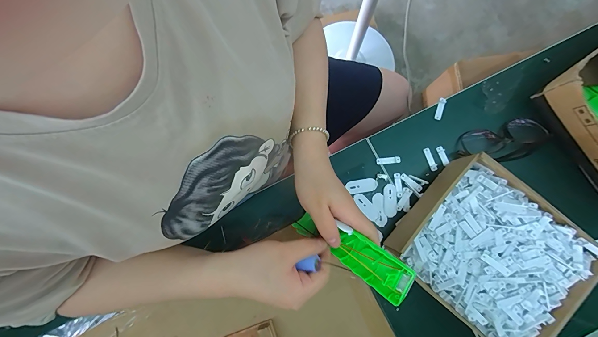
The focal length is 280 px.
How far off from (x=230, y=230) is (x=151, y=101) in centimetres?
29.4

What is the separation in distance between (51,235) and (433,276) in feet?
1.351

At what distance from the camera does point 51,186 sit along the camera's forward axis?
0.174 metres

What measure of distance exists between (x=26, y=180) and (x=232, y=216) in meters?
0.294

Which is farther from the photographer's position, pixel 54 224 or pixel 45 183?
pixel 54 224

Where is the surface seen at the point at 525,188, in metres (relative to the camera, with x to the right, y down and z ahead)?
(0.291, 0.025, 0.362)

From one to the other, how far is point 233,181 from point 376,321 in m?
0.301

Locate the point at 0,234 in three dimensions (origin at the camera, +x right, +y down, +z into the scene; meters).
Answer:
(-0.185, 0.041, 0.175)

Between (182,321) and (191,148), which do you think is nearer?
(191,148)

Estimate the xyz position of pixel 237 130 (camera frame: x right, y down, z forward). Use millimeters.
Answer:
(-56, -35, 258)

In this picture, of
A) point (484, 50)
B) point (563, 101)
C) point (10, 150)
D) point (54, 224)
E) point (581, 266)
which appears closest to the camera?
point (10, 150)

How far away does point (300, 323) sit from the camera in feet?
1.358

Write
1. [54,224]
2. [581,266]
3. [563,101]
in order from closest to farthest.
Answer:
[54,224] → [581,266] → [563,101]

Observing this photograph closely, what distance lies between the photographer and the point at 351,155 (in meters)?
0.455

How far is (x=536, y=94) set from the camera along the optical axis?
0.424 m

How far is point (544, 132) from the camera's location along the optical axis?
43.1 centimetres

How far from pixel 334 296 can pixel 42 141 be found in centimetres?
38.4

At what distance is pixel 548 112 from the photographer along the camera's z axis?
1.388 feet

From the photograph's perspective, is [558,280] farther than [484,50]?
No

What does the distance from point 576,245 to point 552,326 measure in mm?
105

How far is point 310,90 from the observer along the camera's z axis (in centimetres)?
37.2

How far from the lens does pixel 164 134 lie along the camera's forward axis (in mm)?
212

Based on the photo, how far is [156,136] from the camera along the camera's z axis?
208 mm
